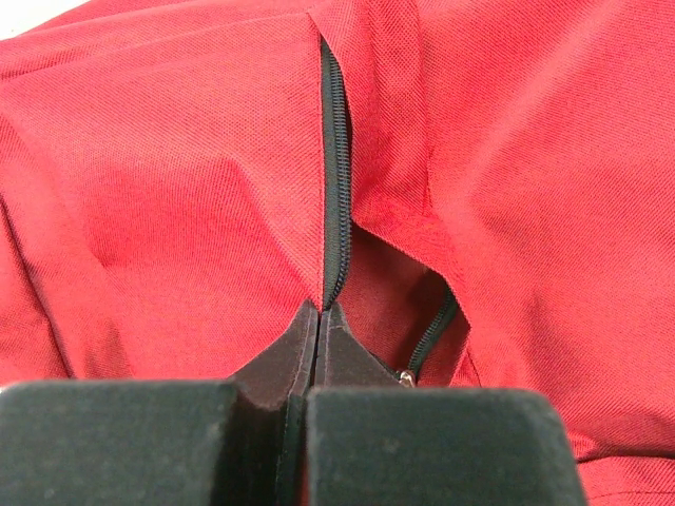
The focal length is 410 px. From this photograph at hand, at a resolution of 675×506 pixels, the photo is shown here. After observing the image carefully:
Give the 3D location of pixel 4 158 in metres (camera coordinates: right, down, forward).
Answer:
(-0.184, -0.055, 0.224)

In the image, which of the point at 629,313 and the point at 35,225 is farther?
the point at 35,225

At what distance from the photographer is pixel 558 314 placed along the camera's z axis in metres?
0.208

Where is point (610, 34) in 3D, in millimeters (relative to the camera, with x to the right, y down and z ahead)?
(119, -99, 180)

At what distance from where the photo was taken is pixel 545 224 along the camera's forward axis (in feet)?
0.678

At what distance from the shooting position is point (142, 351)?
0.211 m

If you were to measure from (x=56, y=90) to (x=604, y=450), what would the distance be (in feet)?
1.073

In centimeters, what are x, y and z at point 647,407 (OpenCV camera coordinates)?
(14.5, 7.1, 19.4)

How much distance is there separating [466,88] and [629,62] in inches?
2.75

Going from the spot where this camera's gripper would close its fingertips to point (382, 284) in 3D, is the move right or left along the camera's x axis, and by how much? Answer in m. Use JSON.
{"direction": "right", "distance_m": 0.027}

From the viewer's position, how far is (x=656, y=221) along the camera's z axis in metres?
0.188

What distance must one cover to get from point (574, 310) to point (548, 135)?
0.087m

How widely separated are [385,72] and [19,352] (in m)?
0.241

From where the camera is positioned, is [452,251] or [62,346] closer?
[452,251]

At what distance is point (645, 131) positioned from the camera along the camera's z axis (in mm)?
184

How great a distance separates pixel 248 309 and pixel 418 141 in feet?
0.358

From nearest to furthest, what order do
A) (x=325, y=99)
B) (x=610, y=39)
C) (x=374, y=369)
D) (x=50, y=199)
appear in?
(x=374, y=369) → (x=325, y=99) → (x=610, y=39) → (x=50, y=199)

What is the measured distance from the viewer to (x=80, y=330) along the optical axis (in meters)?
0.227

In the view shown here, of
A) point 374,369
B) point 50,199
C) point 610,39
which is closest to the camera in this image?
point 374,369

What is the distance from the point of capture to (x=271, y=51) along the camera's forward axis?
16.9 cm

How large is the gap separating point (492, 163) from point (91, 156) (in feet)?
0.613

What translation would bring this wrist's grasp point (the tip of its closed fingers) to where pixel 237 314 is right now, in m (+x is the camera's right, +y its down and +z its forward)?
(-0.041, 0.007, 0.041)

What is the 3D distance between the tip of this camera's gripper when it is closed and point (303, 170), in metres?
0.052

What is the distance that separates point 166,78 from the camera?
0.592ft

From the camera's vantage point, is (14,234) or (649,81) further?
(14,234)

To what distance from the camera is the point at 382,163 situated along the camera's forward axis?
182mm

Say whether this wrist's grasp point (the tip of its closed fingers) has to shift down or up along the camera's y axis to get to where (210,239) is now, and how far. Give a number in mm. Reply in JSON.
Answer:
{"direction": "up", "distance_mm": 27}
